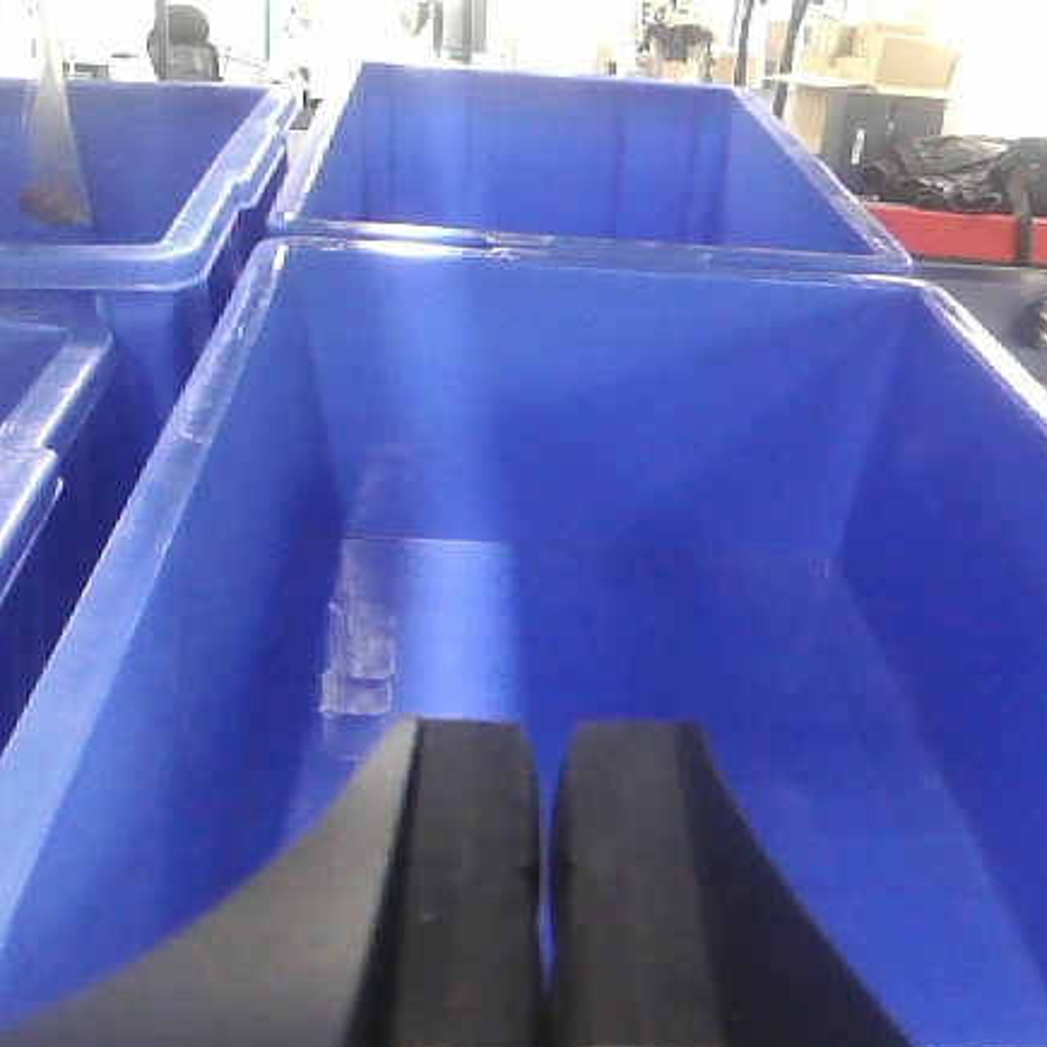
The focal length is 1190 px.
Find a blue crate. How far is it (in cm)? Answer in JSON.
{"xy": [605, 167], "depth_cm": 105.1}
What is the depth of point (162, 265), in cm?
49.4
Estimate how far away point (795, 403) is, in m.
0.638
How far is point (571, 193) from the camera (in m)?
1.060
